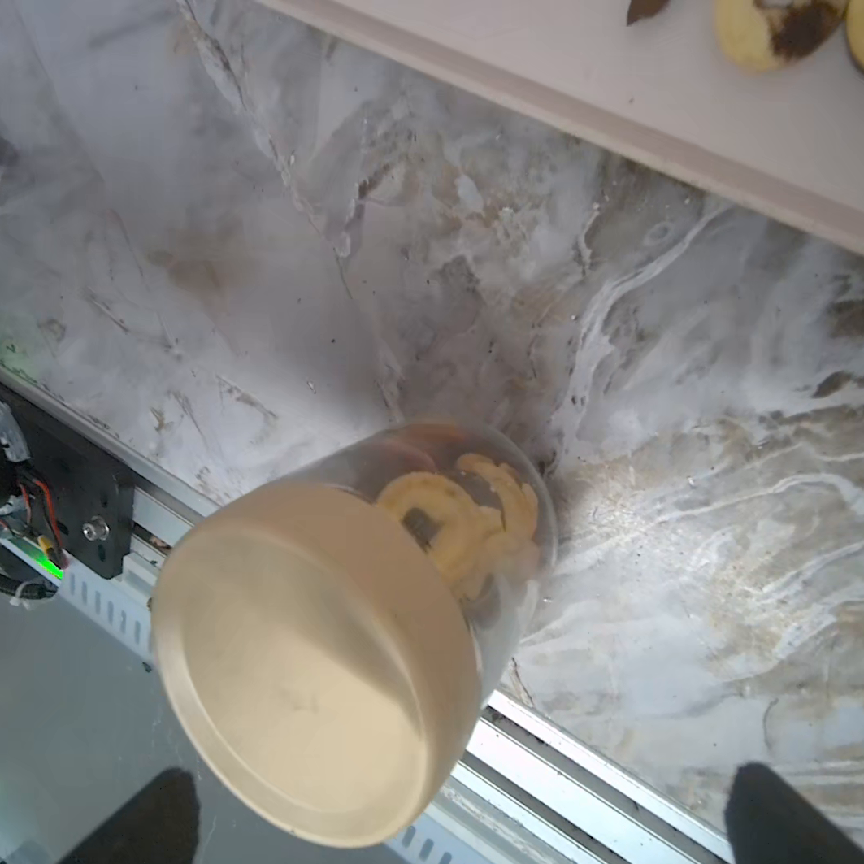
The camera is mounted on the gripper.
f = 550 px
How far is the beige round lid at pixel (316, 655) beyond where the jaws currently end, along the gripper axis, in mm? 26 millimeters.
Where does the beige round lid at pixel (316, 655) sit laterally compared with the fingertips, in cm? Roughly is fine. Left 3 centimeters.
